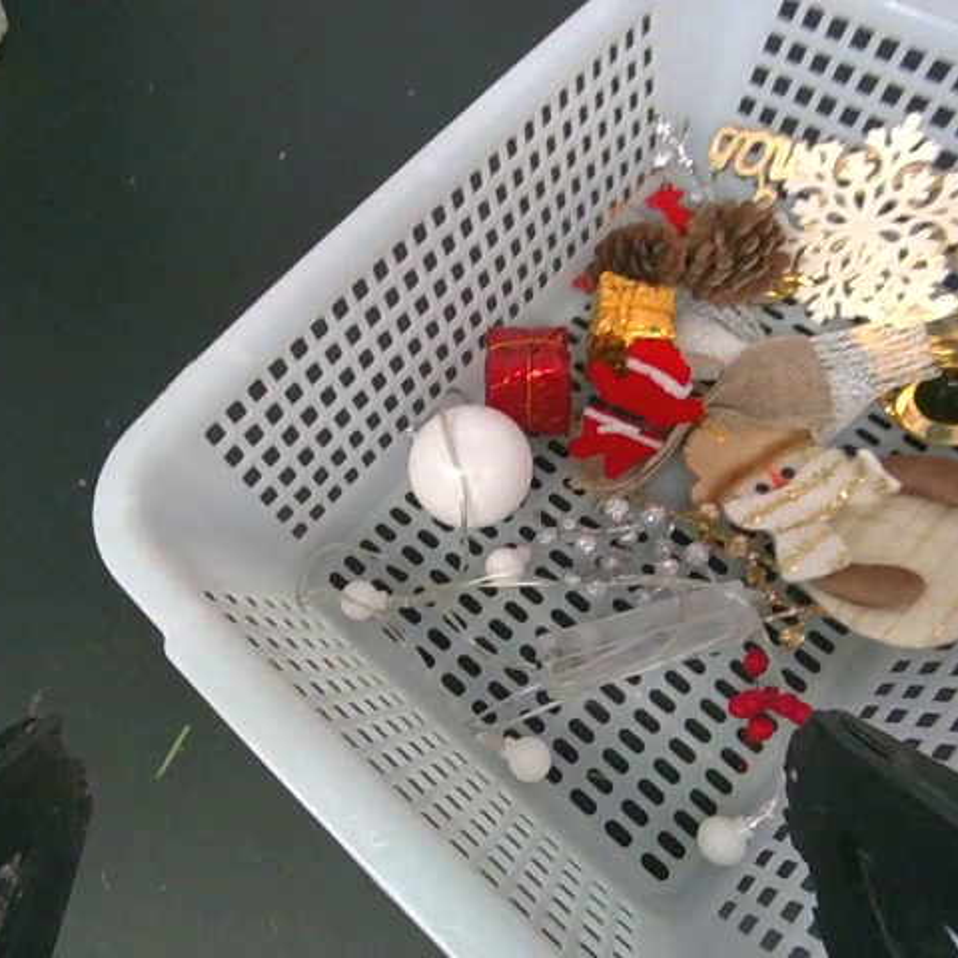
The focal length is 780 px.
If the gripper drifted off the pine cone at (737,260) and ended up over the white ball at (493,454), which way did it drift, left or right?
Left.
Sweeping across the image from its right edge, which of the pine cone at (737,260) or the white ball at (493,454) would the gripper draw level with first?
The pine cone.
